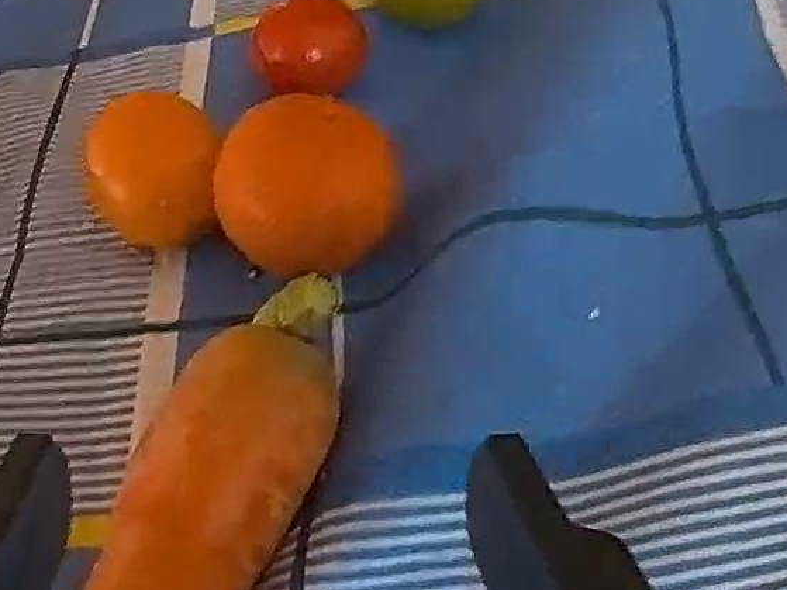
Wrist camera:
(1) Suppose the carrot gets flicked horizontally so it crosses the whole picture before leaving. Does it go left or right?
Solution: right
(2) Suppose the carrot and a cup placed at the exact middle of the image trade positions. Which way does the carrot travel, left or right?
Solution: right
